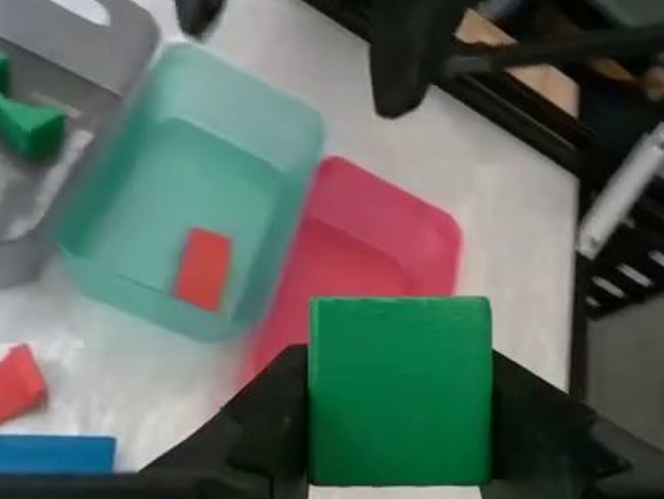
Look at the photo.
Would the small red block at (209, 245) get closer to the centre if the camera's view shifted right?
no
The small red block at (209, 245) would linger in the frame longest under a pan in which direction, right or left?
left
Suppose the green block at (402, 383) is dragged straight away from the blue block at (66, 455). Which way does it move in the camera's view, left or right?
right
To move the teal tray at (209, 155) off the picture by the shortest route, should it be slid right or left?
left
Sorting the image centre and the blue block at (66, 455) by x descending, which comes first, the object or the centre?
the centre
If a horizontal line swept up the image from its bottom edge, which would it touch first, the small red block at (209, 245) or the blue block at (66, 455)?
the blue block
